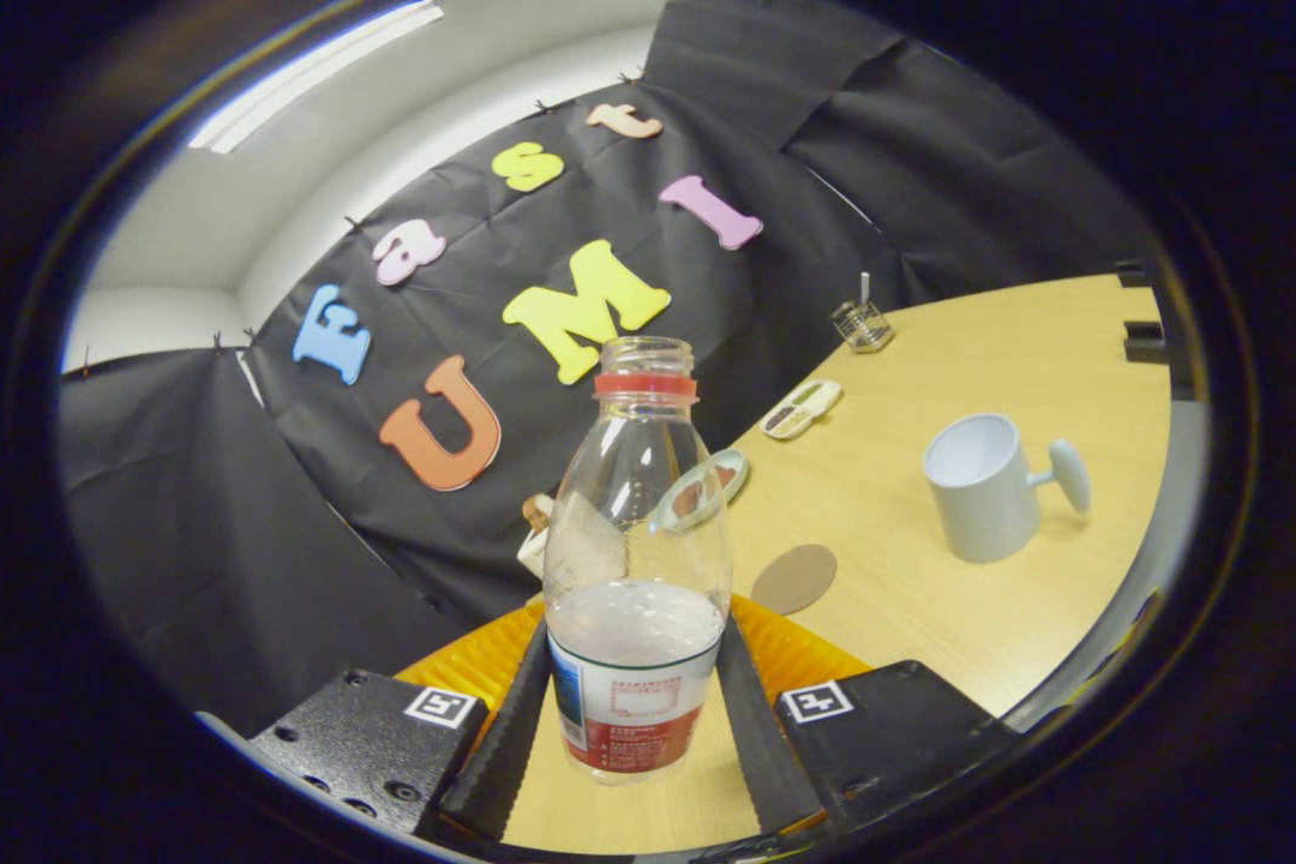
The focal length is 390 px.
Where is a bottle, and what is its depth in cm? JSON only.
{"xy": [636, 559], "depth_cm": 9.7}
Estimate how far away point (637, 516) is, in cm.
9.8
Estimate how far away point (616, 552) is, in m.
0.097
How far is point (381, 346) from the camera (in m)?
0.885
